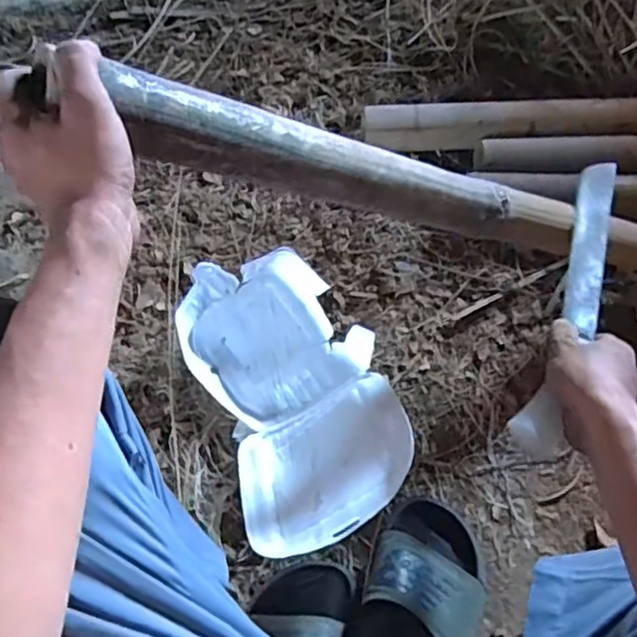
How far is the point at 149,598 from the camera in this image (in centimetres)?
39.7

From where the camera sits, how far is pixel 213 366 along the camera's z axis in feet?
2.782

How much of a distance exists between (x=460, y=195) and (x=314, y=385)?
11.85 inches

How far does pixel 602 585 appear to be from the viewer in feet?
1.776

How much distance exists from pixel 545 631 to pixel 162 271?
2.105ft

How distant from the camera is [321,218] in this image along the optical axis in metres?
0.966

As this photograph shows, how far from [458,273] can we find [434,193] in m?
0.331

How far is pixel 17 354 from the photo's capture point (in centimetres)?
34.8

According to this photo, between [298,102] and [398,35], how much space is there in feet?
0.752

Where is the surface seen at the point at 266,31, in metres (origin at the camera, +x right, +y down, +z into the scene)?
(-0.095, -0.525, 1.212)

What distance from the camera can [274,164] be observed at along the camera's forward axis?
516 mm

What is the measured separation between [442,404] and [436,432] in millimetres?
37

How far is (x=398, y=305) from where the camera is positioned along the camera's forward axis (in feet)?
2.889

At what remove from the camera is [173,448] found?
0.813 metres

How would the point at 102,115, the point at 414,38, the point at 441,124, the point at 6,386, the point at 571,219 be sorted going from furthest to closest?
the point at 414,38 → the point at 441,124 → the point at 571,219 → the point at 102,115 → the point at 6,386

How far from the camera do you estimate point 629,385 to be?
531 millimetres

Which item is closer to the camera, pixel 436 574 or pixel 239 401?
pixel 436 574

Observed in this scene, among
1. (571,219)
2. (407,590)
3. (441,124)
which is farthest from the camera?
(441,124)

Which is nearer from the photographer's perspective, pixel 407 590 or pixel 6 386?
pixel 6 386

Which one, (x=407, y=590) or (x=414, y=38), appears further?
(x=414, y=38)

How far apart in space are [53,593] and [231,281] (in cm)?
55.8

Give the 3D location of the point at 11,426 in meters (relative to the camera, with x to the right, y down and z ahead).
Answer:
(-0.154, 0.054, 0.333)

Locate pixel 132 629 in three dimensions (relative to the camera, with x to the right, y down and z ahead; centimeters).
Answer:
(-10.7, 17.8, 38.4)
